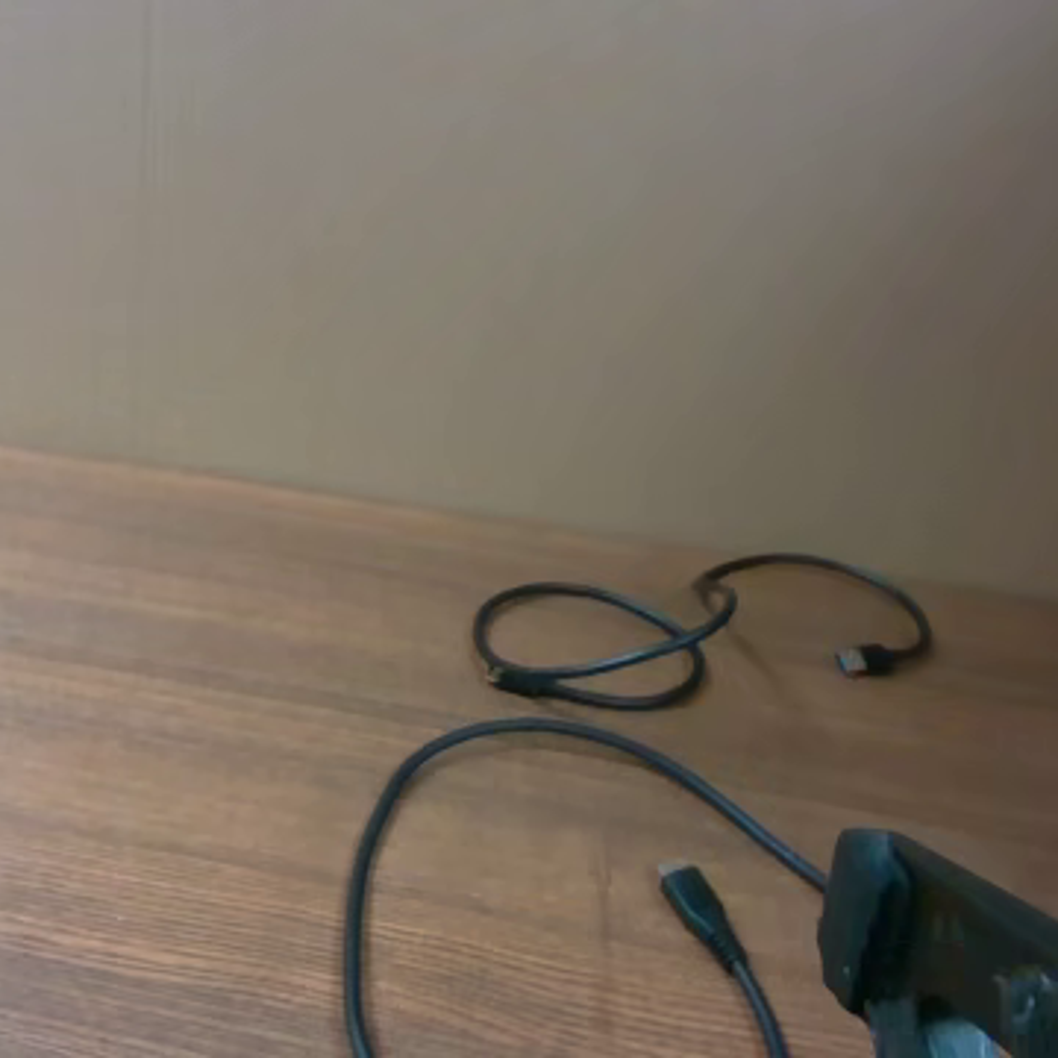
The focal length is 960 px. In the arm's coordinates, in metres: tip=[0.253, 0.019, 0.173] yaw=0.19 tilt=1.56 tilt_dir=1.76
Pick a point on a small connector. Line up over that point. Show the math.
Small connector: pixel (697, 906)
Where the gripper would land: below the image
Offset right in the image ≈ 0.131 m
Offset up in the image ≈ 0.176 m
Image right, in the arm's axes = (cos(yaw), sin(yaw)) = (cos(0.19), sin(0.19)) = (0.982, 0.189)
Image up, in the arm's axes = (-sin(yaw), cos(yaw)) = (-0.189, 0.982)
Move = offset right · image right + offset up · image up = 0.131 · (0.982, 0.189) + 0.176 · (-0.189, 0.982) = (0.095, 0.198) m
New position = tip + move = (0.253, 0.019) + (0.095, 0.198) = (0.348, 0.217) m
Length of the move = √(0.095² + 0.198²) = 0.220 m
Lined up before the move (within 0.02 m)? 0.220 ≥ 0.02, so no
